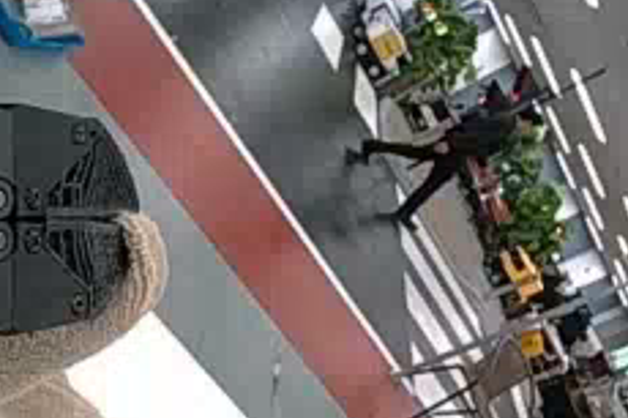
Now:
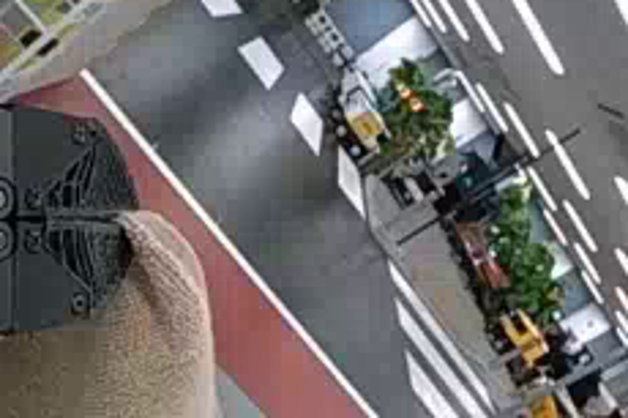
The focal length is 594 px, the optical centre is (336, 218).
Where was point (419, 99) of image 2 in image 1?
[444, 24]
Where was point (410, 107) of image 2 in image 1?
[435, 31]
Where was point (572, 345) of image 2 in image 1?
[566, 287]
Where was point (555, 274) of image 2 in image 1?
[560, 216]
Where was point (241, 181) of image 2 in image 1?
[259, 88]
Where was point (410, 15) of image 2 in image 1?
out of view
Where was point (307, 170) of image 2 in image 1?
[324, 86]
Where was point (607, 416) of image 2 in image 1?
[591, 357]
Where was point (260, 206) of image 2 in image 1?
[277, 116]
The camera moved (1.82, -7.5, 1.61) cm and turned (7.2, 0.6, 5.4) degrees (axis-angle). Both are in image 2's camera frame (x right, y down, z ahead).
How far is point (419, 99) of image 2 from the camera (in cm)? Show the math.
Match in image 1: (444, 24)
Lens distortion: small
Without the rotation = (444, 24) rotated by (-7.2, -0.6, -5.4) degrees = (420, 95)
Shift in y = 95 - 99 = -4 px, too small to triangulate
Depth ≈ 861.6 cm
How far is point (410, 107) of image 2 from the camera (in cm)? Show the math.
Match in image 1: (435, 31)
Lens distortion: small
Without the rotation = (435, 31) rotated by (-7.2, -0.6, -5.4) degrees = (412, 103)
Shift in y = 103 - 107 = -4 px, too small to triangulate
Depth ≈ 863.8 cm
